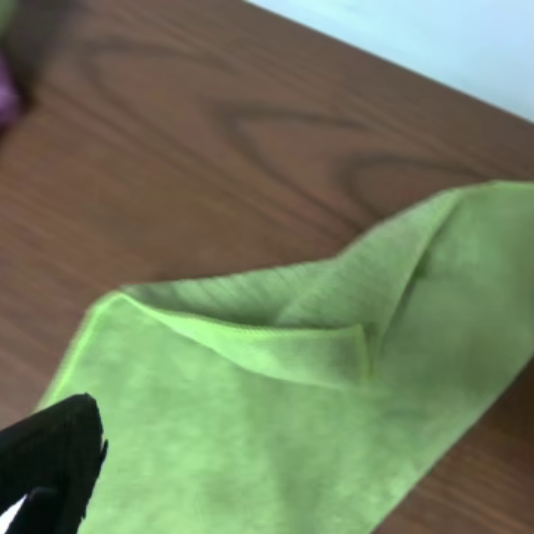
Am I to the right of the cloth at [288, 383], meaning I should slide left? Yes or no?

yes

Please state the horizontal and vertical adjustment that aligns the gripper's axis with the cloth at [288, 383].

left: 25 millimeters and down: 99 millimeters

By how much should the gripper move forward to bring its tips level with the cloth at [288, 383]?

around 143 millimeters

